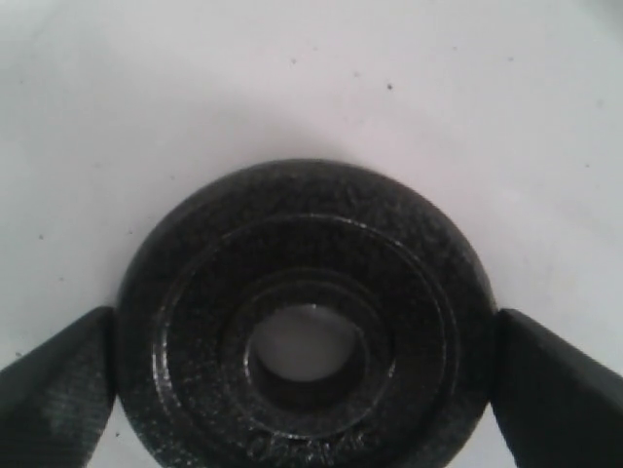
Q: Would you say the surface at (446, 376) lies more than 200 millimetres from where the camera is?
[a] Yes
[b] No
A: [b] No
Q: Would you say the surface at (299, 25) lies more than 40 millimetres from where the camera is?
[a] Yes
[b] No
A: [a] Yes
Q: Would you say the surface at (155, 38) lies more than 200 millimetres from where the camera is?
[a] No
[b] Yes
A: [a] No
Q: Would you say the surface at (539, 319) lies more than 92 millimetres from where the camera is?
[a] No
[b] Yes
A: [b] Yes
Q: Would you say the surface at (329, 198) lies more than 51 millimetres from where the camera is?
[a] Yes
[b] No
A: [a] Yes
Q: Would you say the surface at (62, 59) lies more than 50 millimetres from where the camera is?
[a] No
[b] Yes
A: [b] Yes
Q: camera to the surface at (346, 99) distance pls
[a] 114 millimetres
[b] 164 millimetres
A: [a] 114 millimetres
